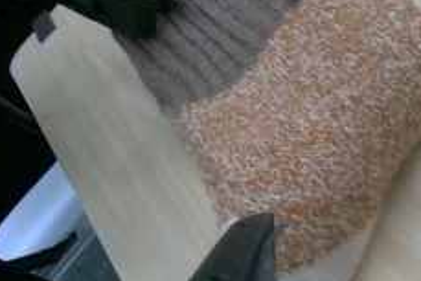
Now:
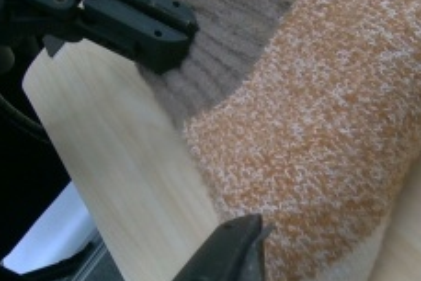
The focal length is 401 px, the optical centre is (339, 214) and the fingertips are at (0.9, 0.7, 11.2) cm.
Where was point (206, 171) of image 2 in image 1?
[209, 158]
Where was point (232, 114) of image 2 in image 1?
[235, 105]
